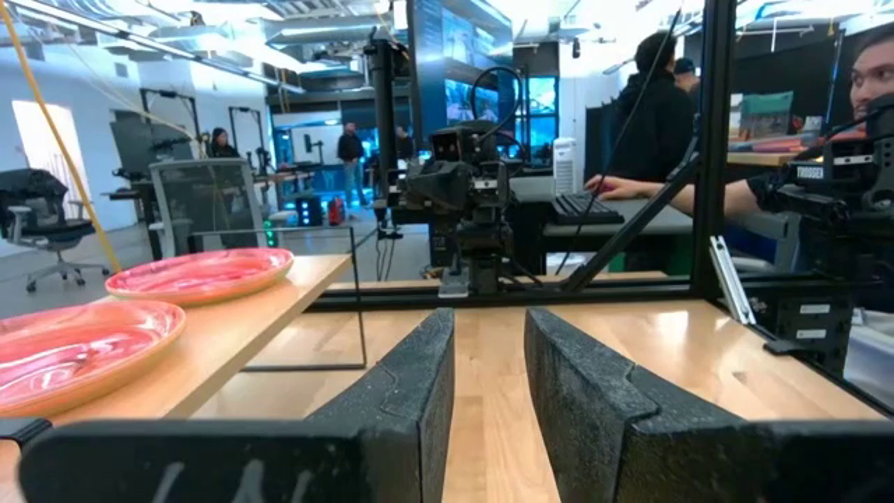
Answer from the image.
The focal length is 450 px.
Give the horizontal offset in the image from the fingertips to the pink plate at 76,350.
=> Just about 25.7 centimeters to the left.
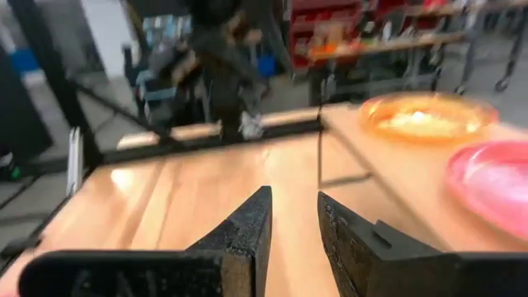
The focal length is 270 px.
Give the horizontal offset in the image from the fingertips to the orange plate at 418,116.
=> Just about 20.3 centimeters to the right.
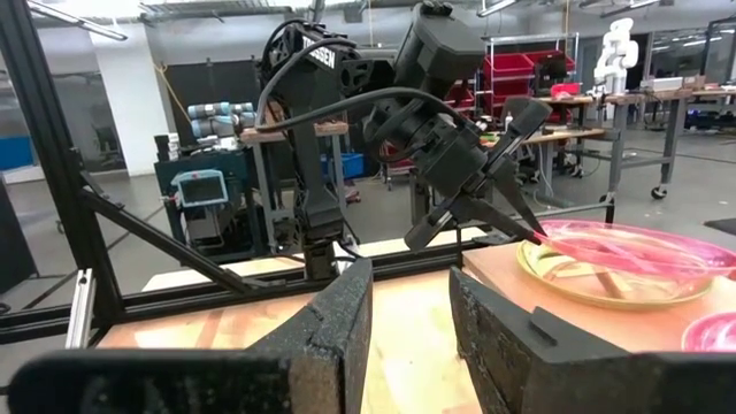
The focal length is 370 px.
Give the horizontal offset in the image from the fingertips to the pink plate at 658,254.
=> Just about 26.2 centimeters to the right.
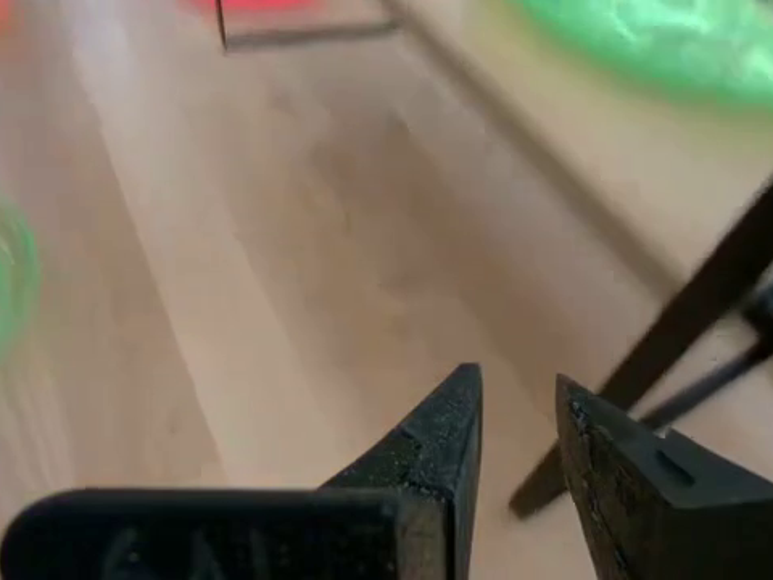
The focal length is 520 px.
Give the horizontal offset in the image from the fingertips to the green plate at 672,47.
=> Just about 5.8 centimeters to the right.
